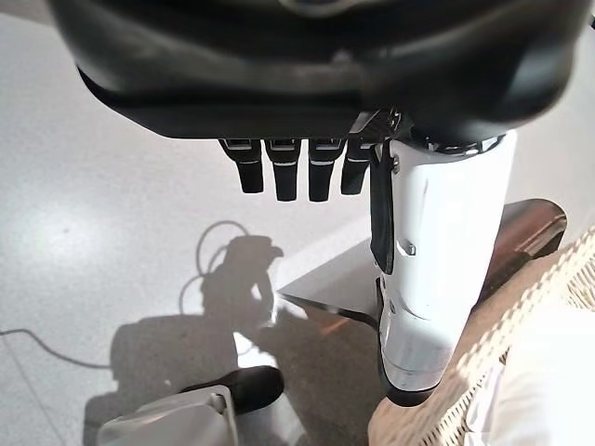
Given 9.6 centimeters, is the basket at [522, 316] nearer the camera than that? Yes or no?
no
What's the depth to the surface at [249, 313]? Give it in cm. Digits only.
57.5
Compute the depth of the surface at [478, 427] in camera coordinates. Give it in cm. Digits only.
22.8
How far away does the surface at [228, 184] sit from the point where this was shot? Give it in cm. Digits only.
64.5
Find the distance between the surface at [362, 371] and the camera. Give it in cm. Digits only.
58.1
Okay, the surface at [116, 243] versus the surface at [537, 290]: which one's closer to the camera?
surface at [537, 290]
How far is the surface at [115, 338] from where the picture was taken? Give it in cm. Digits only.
52.1
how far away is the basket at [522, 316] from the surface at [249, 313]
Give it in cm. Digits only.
45.7
